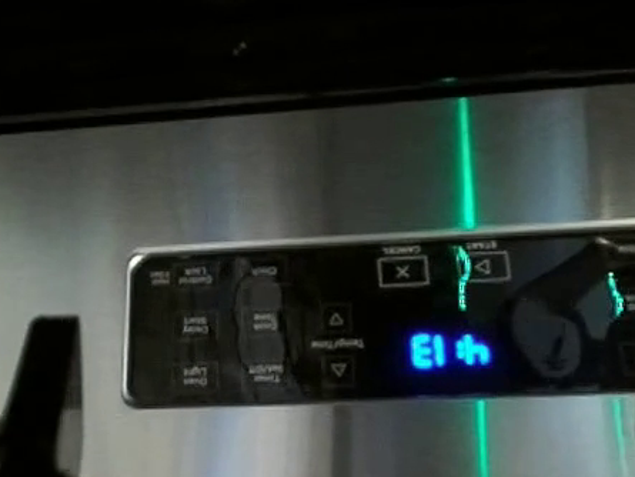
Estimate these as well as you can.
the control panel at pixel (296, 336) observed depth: 41.8 cm
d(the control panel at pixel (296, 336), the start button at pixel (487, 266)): 7.9 cm
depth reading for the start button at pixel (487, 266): 42.3 cm
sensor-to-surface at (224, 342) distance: 41.8 cm
